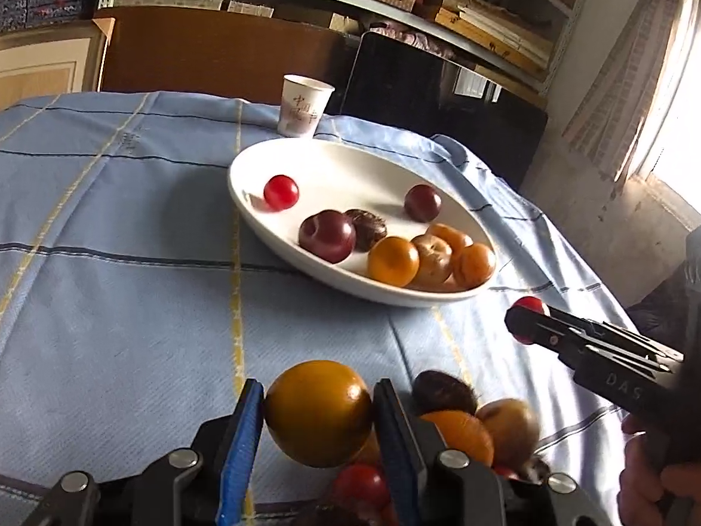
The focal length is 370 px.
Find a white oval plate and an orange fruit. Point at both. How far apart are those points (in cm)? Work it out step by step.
White oval plate: pixel (340, 177), depth ~ 39.8 cm
Orange fruit: pixel (317, 411), depth ~ 10.6 cm
Difference across the image ~ 17.4 cm
Depth difference = 39.8 - 10.6 = 29.2 cm
Distance = sqrt(difference across the image**2 + depth difference**2) = sqrt(17.4**2 + 29.2**2) = 34.0 cm
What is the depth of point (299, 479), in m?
0.161
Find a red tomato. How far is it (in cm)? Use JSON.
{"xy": [360, 481], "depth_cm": 14.5}
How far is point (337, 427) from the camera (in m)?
0.106
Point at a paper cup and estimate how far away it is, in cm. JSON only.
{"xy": [304, 96], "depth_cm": 44.0}
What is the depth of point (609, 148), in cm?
103.8
